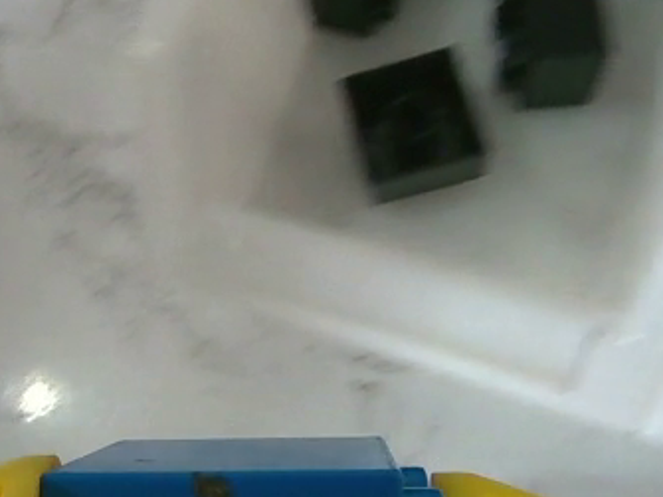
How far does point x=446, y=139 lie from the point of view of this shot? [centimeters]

20.3cm, roughly.

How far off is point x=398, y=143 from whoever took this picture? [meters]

It's roughly 0.205m from the lens.

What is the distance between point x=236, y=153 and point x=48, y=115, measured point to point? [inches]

I'd say 3.1in.

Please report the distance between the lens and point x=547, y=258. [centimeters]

It's 21.5cm away.

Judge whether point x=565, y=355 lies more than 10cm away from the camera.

yes

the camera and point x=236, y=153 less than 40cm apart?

yes

